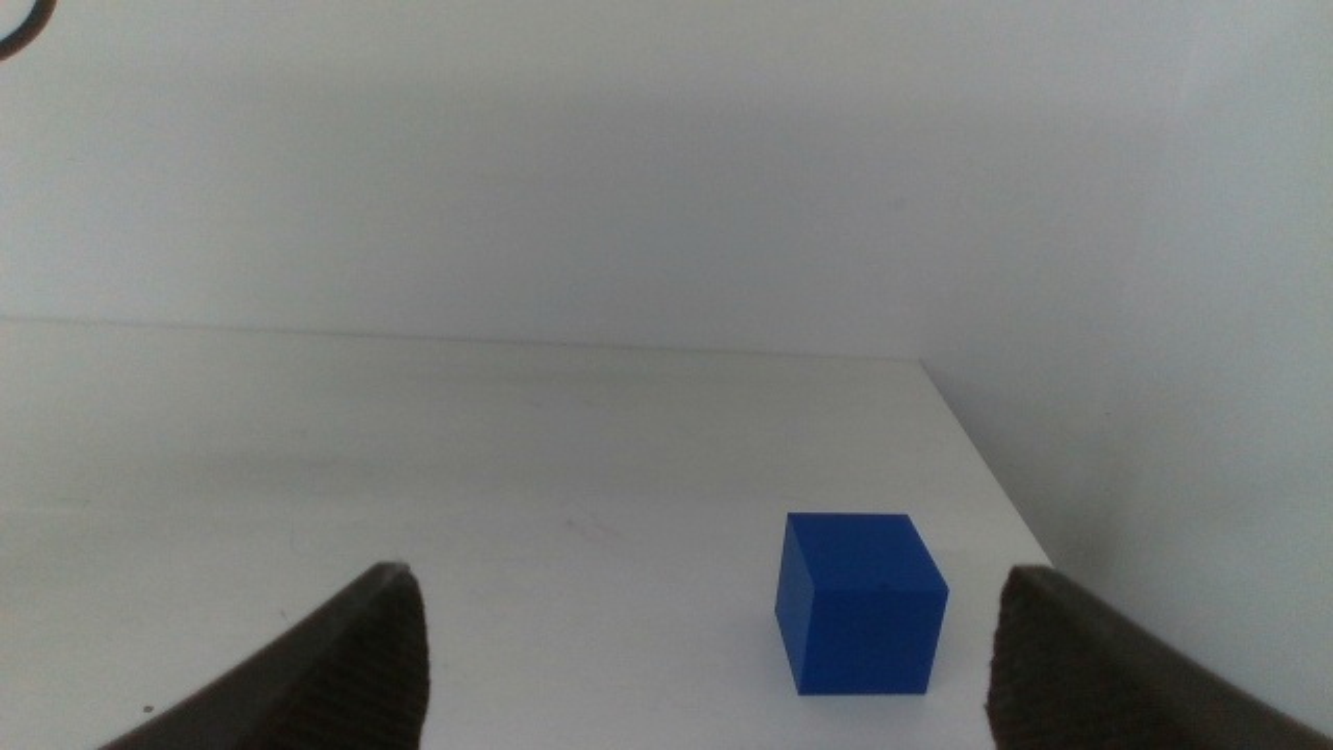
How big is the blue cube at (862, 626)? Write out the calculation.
Physical span ≈ 6.8 cm
Edge pixels: (862, 513), (862, 694)
Span in pixels = 694 - 513 = 181 px
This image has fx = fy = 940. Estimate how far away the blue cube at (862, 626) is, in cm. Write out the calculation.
Distance = focal length × physical span / span in pixels = 940 × 6.8 / 181 = 35.3 cm
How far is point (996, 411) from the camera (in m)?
0.678
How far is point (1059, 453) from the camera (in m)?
0.691
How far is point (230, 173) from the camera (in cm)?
60.7
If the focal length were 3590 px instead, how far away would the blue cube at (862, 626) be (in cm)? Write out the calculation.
Distance = focal length × physical span / span in pixels = 3590 × 6.8 / 181 = 134.9 cm
